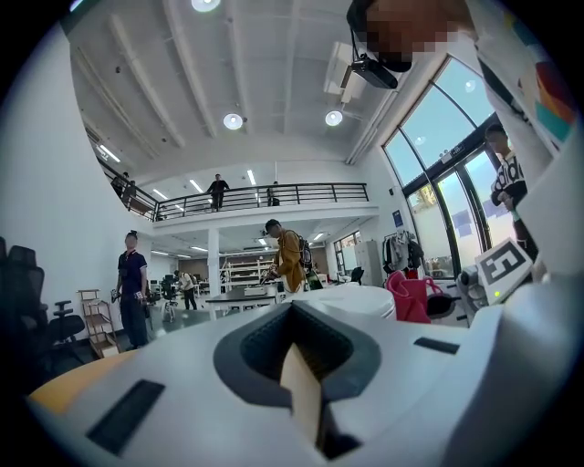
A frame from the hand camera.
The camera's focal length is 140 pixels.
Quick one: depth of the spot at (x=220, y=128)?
3.60 m.

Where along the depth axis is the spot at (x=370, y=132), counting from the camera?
3.39 m.

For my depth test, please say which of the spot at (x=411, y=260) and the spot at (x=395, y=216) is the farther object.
The spot at (x=395, y=216).

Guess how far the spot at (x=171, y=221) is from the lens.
3.19 m.

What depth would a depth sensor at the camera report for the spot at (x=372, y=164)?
4.10 m.

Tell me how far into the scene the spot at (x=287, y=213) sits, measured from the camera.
3.79 m.

